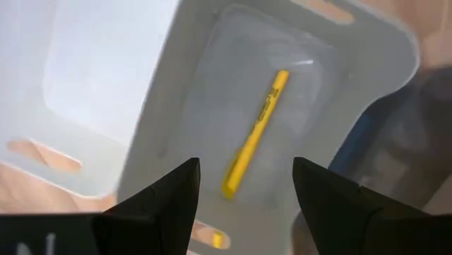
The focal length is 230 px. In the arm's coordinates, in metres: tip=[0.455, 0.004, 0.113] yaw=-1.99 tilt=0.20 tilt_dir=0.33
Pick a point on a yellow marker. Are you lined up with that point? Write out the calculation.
Yellow marker: pixel (254, 134)
Going straight down, the gripper lands at: (254, 126)
Offset right in the picture: about 0.001 m
Offset up in the picture: about -0.009 m
Picture right, in the arm's axes = (cos(yaw), sin(yaw)) = (cos(-1.99), sin(-1.99)) = (-0.407, -0.913)
Picture up, in the arm's axes = (-sin(yaw), cos(yaw)) = (0.913, -0.407)
Move = offset right * picture right + offset up * picture up = 0.001 * (-0.407, -0.913) + (-0.009) * (0.913, -0.407) = (-0.009, 0.003) m
Target = tip + move = (0.455, 0.004) + (-0.009, 0.003) = (0.446, 0.007) m
Length of the move = sqrt((-0.009)^2 + 0.003^2) = 0.009 m
Lined up (within 0.02 m)? 0.009 < 0.02, so yes
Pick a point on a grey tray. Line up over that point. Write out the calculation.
Grey tray: pixel (176, 106)
Going straight down, the gripper lands at: (254, 126)
Offset right in the picture: about -0.070 m
Offset up in the picture: about 0.019 m
Picture right, in the arm's axes = (cos(yaw), sin(yaw)) = (cos(-1.99), sin(-1.99)) = (-0.407, -0.913)
Picture up, in the arm's axes = (-sin(yaw), cos(yaw)) = (0.913, -0.407)
Move = offset right * picture right + offset up * picture up = -0.070 * (-0.407, -0.913) + 0.019 * (0.913, -0.407) = (0.046, 0.056) m
Target = tip + move = (0.455, 0.004) + (0.046, 0.056) = (0.501, 0.060) m
Length of the move = sqrt(0.046^2 + 0.056^2) = 0.072 m
Already lined up (within 0.02 m)? 0.072 >= 0.02, so no
